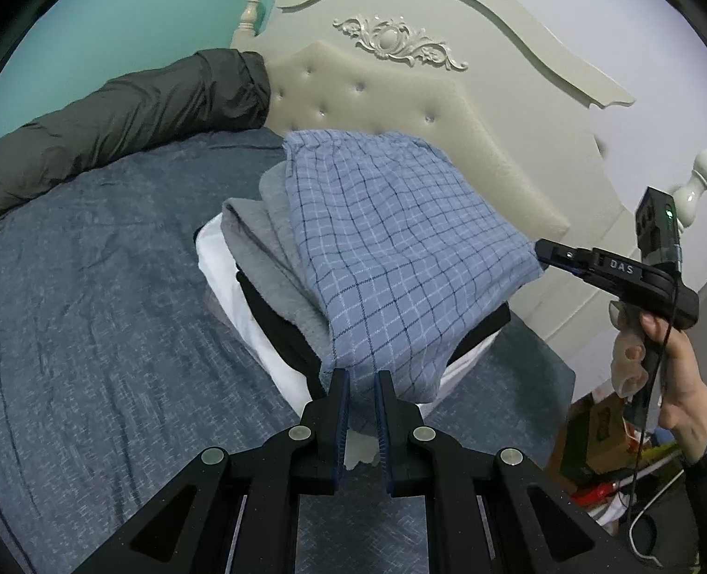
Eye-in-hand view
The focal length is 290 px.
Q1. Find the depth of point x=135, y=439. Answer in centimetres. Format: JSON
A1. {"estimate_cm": 22.6}

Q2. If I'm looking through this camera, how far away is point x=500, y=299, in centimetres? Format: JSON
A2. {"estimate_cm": 19.4}

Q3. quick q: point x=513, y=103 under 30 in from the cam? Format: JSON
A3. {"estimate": true}

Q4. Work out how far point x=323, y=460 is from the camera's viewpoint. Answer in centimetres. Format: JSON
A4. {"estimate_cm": 6.9}

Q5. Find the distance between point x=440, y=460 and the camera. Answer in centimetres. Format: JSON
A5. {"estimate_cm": 6.2}

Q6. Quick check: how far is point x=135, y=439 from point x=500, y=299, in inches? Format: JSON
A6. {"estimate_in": 15.9}

